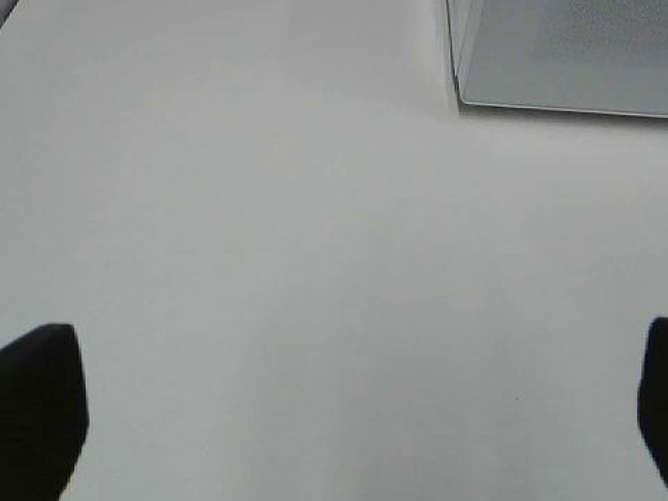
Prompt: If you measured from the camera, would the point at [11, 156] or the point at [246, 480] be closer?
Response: The point at [246, 480]

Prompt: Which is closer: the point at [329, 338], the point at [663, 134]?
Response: The point at [329, 338]

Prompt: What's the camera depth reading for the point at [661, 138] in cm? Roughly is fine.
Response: 45 cm

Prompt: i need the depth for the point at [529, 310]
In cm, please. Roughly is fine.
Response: 37 cm

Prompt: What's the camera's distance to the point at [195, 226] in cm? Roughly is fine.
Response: 40 cm

